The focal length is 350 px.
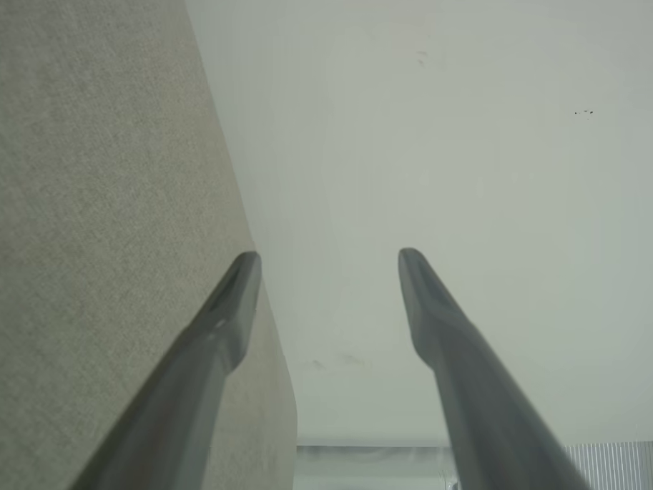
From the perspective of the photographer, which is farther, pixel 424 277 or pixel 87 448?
pixel 87 448

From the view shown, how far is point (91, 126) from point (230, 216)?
18.7cm

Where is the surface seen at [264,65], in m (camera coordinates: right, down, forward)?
(-0.091, -0.264, 0.508)

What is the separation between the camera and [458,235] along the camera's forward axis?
2.214 feet

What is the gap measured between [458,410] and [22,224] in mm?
173

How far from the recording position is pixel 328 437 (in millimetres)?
1161

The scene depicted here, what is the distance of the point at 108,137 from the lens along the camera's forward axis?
0.632ft

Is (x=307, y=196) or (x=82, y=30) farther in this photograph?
(x=307, y=196)

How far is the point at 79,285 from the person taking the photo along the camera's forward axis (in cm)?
17.0

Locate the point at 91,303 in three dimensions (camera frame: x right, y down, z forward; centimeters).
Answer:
(-11.7, 2.9, 17.7)

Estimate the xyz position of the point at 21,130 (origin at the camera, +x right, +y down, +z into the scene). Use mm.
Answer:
(-126, -47, 143)

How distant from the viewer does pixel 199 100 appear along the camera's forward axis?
1.010 feet

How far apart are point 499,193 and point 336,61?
367 millimetres

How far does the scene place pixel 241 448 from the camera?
0.35 m

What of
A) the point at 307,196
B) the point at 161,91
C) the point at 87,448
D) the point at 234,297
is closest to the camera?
the point at 234,297

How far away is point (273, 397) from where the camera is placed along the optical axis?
18.55 inches

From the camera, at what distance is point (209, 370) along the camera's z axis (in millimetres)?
74

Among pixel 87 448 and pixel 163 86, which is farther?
pixel 163 86

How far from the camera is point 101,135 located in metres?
0.19

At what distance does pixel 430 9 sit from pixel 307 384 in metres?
0.92

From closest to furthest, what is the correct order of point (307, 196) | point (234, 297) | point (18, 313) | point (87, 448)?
point (234, 297) < point (18, 313) < point (87, 448) < point (307, 196)

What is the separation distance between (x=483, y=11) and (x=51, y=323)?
0.57 m

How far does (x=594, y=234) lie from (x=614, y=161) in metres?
0.16
